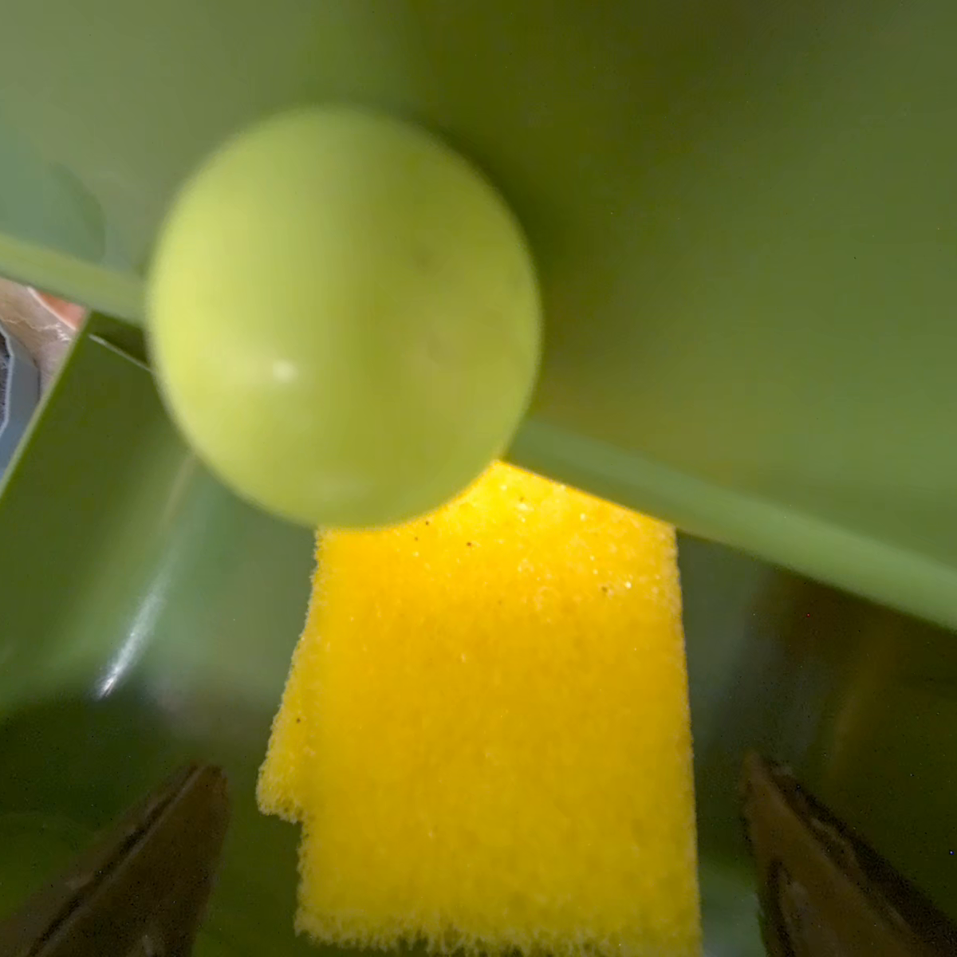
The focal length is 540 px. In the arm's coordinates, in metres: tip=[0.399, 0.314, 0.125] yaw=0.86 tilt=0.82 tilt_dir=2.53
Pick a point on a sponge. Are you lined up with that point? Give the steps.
Sponge: pixel (481, 719)
Where the gripper would land, going straight down: (471, 788)
Error right in the image ≈ 0.001 m
Error up in the image ≈ 0.011 m
Image right, in the arm's axes = (cos(yaw), sin(yaw)) = (cos(0.86), sin(0.86)) = (0.652, 0.758)
Image up, in the arm's axes = (-sin(yaw), cos(yaw)) = (-0.758, 0.652)
Move = error right * image right + error up * image up = 0.001 * (0.652, 0.758) + 0.011 * (-0.758, 0.652) = (-0.008, 0.008) m
Target = tip + move = (0.399, 0.314) + (-0.008, 0.008) = (0.391, 0.322) m
Length of the move = sqrt((-0.008)^2 + 0.008^2) = 0.011 m
Lined up (within 0.02 m)? 0.011 < 0.02, so yes
